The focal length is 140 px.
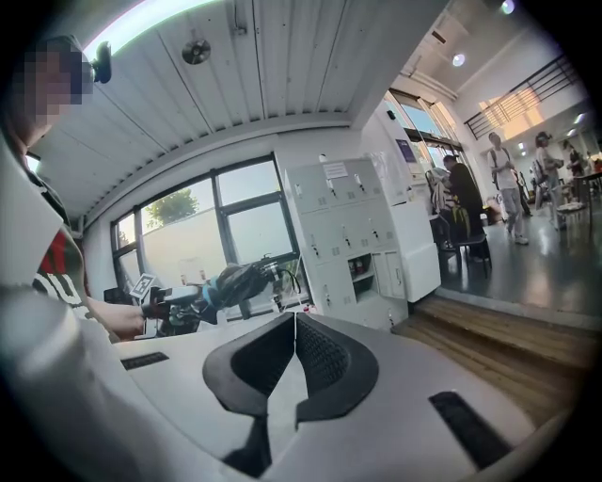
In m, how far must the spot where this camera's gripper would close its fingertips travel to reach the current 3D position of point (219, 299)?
0.24

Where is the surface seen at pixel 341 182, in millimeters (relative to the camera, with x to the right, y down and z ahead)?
(383, -549, 1234)

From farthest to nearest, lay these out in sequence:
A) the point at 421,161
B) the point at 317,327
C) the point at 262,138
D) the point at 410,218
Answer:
the point at 421,161 > the point at 262,138 > the point at 410,218 > the point at 317,327

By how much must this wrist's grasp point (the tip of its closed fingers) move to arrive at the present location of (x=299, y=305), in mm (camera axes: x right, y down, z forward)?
(-7, 820, 1734)

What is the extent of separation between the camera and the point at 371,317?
46.81 inches

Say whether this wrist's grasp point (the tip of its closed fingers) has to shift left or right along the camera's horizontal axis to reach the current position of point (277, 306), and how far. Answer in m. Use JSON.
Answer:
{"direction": "left", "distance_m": 0.282}

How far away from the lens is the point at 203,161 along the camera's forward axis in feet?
5.08

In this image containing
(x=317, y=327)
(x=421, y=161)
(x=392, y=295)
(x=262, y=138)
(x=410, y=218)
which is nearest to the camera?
(x=317, y=327)

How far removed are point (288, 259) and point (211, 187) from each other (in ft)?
5.04

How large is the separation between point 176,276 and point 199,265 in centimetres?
88.6

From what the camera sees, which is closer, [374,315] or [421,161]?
[374,315]

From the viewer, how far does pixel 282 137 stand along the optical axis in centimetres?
166.5

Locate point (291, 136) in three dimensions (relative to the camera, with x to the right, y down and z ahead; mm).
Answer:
(-129, -1434, 1675)

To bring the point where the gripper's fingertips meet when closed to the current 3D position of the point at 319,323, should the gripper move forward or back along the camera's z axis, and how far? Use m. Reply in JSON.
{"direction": "back", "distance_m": 0.018}

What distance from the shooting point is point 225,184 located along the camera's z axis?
5.987ft

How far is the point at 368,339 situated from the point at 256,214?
1.93 m

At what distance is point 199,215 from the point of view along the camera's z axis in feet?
5.81

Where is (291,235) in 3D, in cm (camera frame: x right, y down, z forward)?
(-12.5, -7.3, 186.2)

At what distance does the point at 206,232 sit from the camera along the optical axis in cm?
176.4

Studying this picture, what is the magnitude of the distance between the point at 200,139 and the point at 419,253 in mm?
2928

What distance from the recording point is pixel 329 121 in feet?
5.30

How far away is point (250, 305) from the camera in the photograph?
183.8 centimetres

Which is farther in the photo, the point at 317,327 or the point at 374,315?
the point at 374,315

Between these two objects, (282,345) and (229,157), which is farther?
(229,157)

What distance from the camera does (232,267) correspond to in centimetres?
29.3

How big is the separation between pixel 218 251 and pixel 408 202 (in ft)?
7.67

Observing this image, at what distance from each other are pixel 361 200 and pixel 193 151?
2.12 meters
